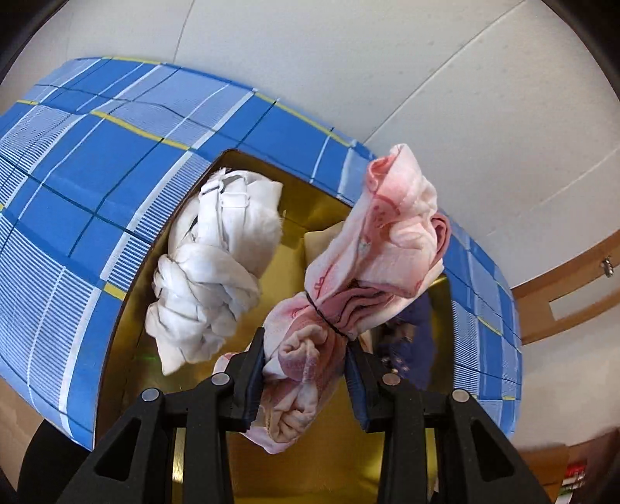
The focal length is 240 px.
Range to the spot at (343, 114)?
1. 0.078 m
2. 0.321 m
3. 0.158 m
4. 0.039 m
2
How much farther from the camera is the spot at (327, 74) than the spot at (233, 412)?
1. 0.201 m
2. 0.104 m
1
Estimate the depth separation of the cream roll @ (322, 239) relative to the spot at (127, 363).
1. 0.028 m
2. 0.054 m
3. 0.201 m
4. 0.104 m
4
Is the spot at (485, 188) more than 0.2 m from where the picture was taken?
1. Yes
2. No
1
Depth reading at the spot at (325, 71)?
1. 0.548 m
2. 2.395 m
3. 0.262 m
4. 1.145 m
3
